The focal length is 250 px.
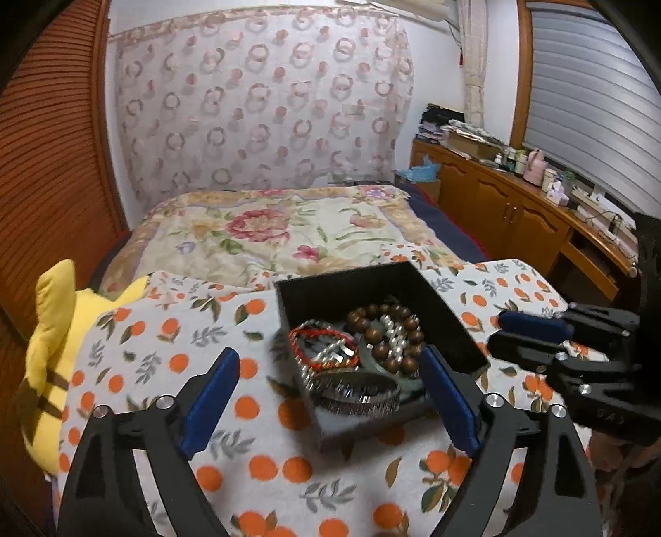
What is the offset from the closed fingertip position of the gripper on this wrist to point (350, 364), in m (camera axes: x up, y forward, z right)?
(-0.029, 0.055, 0.015)

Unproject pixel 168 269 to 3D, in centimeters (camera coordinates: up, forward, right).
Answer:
(3.8, 68.0, -50.5)

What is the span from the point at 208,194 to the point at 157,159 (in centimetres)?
88.9

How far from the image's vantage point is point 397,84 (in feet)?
4.965

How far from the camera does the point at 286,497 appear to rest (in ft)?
0.400

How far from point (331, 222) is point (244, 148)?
1145mm

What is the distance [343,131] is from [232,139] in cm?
83.6

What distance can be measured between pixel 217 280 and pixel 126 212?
1.704 m

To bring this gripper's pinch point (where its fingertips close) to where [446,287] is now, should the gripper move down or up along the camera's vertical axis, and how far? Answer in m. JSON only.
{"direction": "up", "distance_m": 0.027}

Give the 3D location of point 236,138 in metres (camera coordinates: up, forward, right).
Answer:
(1.039, 1.549, -0.685)

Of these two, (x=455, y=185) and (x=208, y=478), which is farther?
(x=455, y=185)

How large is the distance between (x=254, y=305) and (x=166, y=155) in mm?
1903

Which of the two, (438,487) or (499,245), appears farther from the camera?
(499,245)

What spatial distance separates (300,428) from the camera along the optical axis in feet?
0.538

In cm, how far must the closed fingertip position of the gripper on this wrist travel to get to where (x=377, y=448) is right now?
9.6

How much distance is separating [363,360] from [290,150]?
1897 millimetres

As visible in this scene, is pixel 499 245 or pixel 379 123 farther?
pixel 379 123

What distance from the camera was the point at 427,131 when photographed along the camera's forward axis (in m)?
1.755

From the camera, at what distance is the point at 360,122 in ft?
5.536

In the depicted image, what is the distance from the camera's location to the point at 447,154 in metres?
1.563

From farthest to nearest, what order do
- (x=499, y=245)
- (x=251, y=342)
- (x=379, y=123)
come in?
(x=379, y=123), (x=499, y=245), (x=251, y=342)

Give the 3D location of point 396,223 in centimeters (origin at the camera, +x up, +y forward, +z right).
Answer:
(24.4, 102.6, 27.8)

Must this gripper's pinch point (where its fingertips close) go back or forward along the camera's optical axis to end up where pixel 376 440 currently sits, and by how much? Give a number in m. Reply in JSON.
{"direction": "forward", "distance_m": 0.028}

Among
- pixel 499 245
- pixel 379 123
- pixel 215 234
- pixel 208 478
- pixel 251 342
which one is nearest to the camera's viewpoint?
pixel 208 478

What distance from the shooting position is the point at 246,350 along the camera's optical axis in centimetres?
21.4

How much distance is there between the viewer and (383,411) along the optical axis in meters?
0.125

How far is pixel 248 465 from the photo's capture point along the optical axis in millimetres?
137
